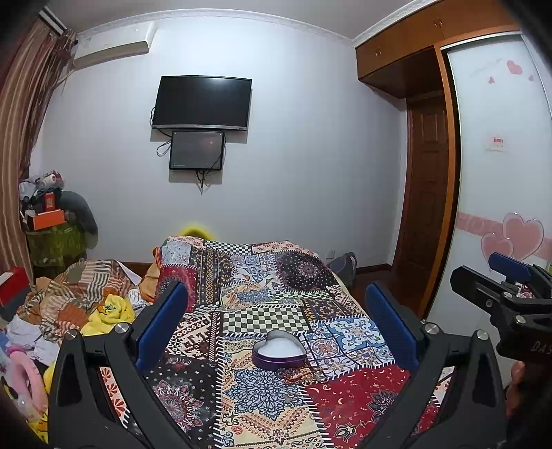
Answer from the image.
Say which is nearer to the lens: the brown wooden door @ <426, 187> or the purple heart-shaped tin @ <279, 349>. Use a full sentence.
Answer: In the comparison between the brown wooden door @ <426, 187> and the purple heart-shaped tin @ <279, 349>, the closer to the camera is the purple heart-shaped tin.
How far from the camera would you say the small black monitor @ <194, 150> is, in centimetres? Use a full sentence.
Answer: The small black monitor @ <194, 150> is at a depth of 138.1 centimetres.
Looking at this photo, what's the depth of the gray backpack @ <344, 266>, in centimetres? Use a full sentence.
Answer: From the lens, the gray backpack @ <344, 266> is about 173.2 centimetres away.
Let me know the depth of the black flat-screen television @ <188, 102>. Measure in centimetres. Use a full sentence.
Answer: The distance from the camera to the black flat-screen television @ <188, 102> comes out to 128.4 centimetres.
